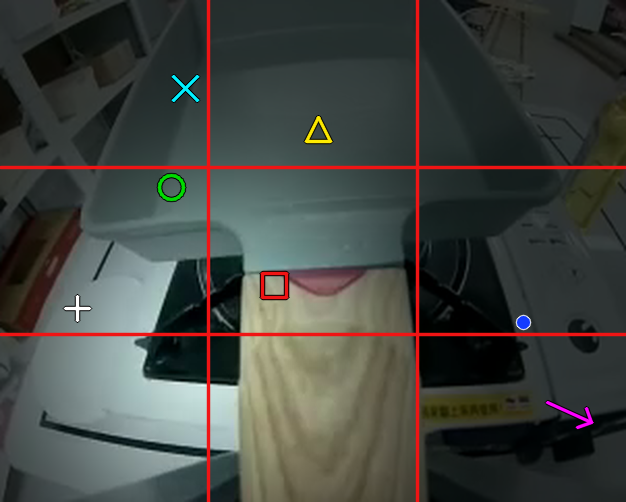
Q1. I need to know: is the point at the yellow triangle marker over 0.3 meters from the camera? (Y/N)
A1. N

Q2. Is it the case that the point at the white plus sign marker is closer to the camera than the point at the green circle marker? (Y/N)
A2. N

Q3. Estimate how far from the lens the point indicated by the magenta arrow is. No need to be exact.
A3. 0.12 meters, roughly.

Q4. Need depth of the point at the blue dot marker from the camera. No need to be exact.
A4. I'd say 0.16 meters.

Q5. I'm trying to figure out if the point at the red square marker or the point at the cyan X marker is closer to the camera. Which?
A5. Pretty sure it's the point at the red square marker.

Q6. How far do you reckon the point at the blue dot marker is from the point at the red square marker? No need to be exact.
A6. About 0.16 meters, straight-line.

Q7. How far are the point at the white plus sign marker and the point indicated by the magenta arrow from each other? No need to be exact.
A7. Roughly 0.45 meters in a straight line.

